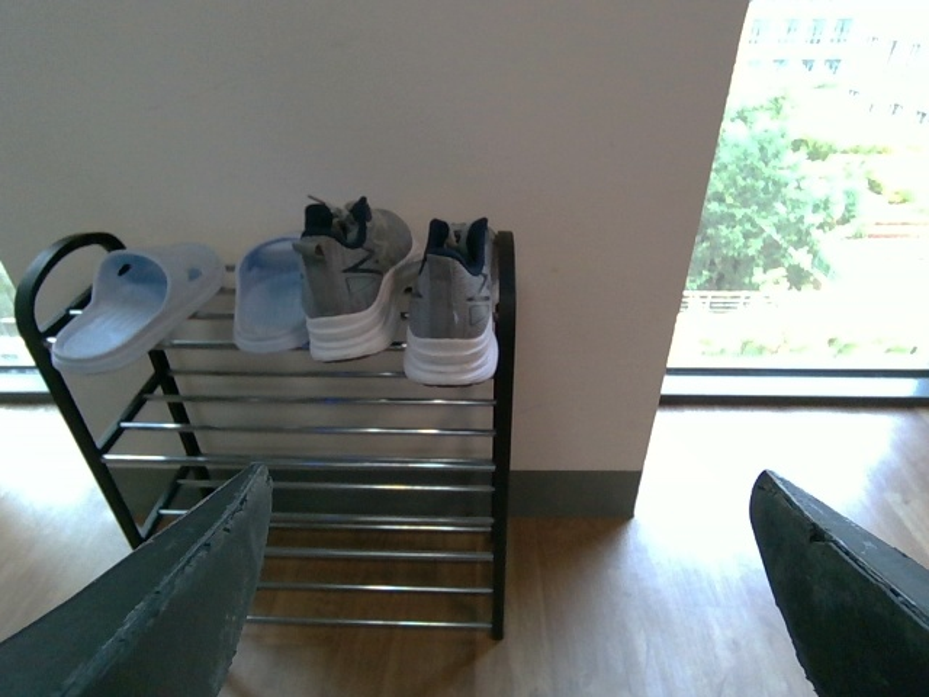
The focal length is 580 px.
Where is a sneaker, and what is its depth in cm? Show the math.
Position in the image: (450, 333)
Edge pixels: (450, 225), (450, 385)
Span in pixels = 385 - 225 = 160 px
Real span ≈ 14.6 cm
Distance = focal length × real span / span in pixels = 580 × 14.6 / 160 = 52.9 cm
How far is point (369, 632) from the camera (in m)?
0.844
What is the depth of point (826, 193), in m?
1.054
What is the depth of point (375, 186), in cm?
61.9
